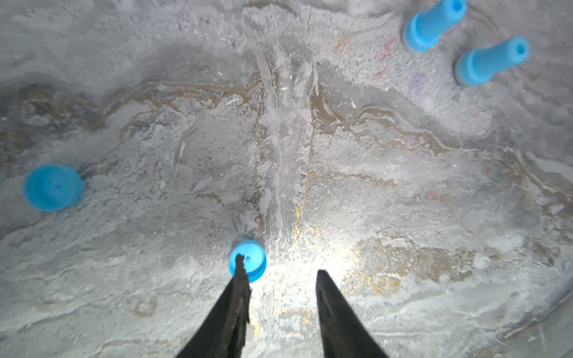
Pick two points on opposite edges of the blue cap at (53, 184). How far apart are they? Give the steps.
Real size ≈ 2.6 cm
Endpoints: (53, 165), (53, 211)
Size in the image = 211 - 165 = 46 px
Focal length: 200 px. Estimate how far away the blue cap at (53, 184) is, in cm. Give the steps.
Depth = focal length · real size / size in the image = 200 · 2.6 / 46 = 11.3 cm
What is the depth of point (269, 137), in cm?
14.5
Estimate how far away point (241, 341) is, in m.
0.074
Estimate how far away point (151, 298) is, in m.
0.135
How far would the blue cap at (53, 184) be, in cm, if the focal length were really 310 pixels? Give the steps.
Depth = focal length · real size / size in the image = 310 · 2.6 / 46 = 17.5 cm
